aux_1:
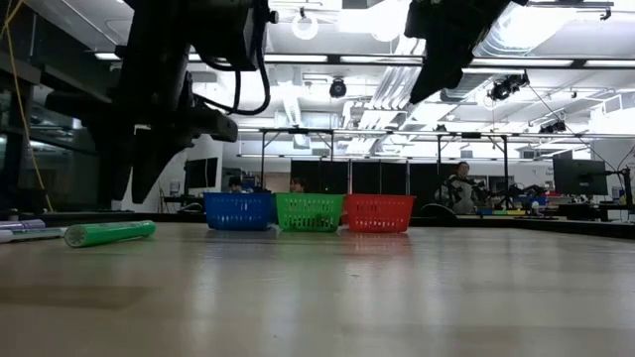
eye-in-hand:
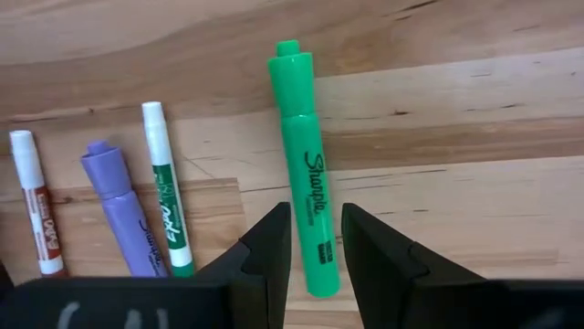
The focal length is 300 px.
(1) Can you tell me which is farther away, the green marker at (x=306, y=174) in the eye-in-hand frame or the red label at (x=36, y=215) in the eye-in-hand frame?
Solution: the red label
